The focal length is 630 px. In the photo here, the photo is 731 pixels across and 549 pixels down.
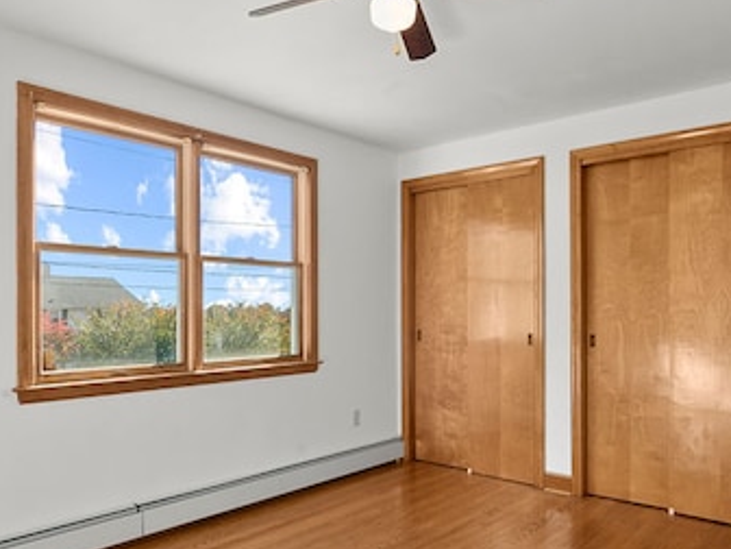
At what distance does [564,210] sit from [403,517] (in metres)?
2.25

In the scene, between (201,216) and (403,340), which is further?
(403,340)

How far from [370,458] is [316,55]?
9.50 feet

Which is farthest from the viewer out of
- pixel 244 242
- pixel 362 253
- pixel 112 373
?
pixel 362 253

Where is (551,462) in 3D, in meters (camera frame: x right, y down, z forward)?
(1.27, 1.29, 4.21)

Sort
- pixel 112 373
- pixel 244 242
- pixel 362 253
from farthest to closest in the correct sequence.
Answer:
pixel 362 253, pixel 244 242, pixel 112 373

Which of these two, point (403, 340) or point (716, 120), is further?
point (403, 340)

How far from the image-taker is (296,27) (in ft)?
9.64

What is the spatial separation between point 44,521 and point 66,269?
48.4 inches

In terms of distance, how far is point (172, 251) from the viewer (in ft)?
11.8

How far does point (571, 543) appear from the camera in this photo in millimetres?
3190

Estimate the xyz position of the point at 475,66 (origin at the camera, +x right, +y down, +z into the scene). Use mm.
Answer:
(571, -1067, 3402)

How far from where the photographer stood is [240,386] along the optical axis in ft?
12.8

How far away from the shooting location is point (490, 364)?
15.2ft

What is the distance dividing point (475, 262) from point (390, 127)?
1.16m

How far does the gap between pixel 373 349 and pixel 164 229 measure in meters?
1.96

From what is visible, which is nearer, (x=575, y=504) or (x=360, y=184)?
(x=575, y=504)

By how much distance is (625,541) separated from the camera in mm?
3228

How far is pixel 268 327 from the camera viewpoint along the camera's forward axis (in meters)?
4.24

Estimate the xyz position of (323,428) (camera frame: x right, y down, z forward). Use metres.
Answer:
(-0.30, 1.11, 4.44)

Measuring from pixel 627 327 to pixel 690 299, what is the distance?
1.34 ft

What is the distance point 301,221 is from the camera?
446cm

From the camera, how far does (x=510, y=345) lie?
14.9 ft
